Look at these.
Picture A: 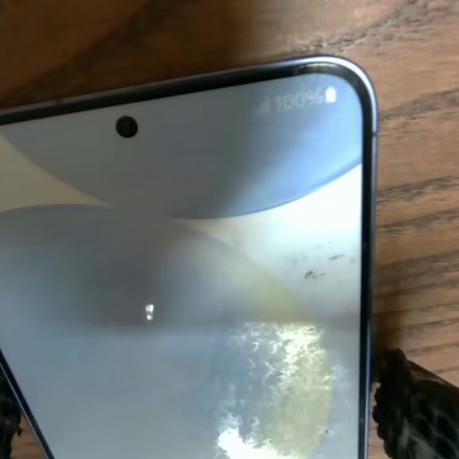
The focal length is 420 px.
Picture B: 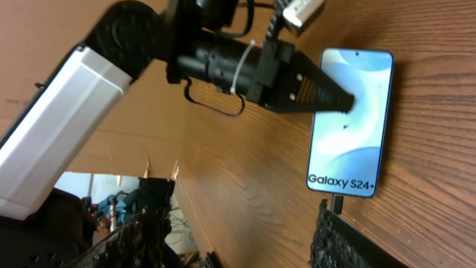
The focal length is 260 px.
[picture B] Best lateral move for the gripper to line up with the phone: right.
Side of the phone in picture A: left.
